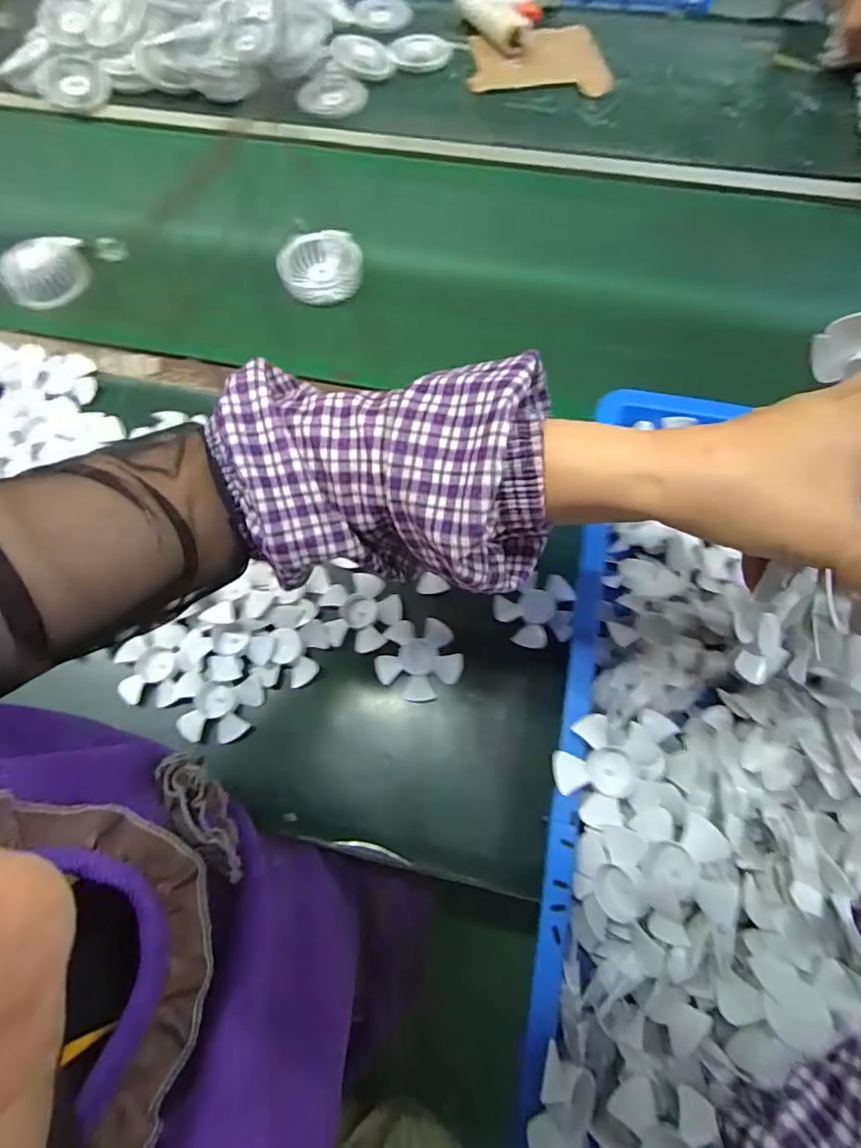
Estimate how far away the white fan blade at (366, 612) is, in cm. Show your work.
Opposite edges: (320, 608), (402, 608)
Physical size ≈ 7.4 cm
Apparent size = 402 - 320 = 82 px
Focal length ≈ 530 px
Distance from the camera = focal length × physical size / apparent size = 530 × 7.4 / 82 = 47.8 cm
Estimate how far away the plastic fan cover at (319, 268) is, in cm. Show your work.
Opposite edges: (276, 268), (363, 268)
Physical size ≈ 10.3 cm
Apparent size = 363 - 276 = 87 px
Distance from the camera = focal length × physical size / apparent size = 530 × 10.3 / 87 = 62.7 cm
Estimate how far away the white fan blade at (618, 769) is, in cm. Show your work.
Opposite edges: (558, 791), (678, 791)
Physical size ≈ 8.1 cm
Apparent size = 678 - 558 = 120 px
Distance from the camera = focal length × physical size / apparent size = 530 × 8.1 / 120 = 35.8 cm
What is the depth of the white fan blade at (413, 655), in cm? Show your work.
Opposite edges: (373, 660), (463, 661)
Physical size ≈ 7.8 cm
Apparent size = √((463 - 373)² + (661 - 660)²) = 90 px
Distance from the camera = focal length × physical size / apparent size = 530 × 7.8 / 90 = 45.9 cm
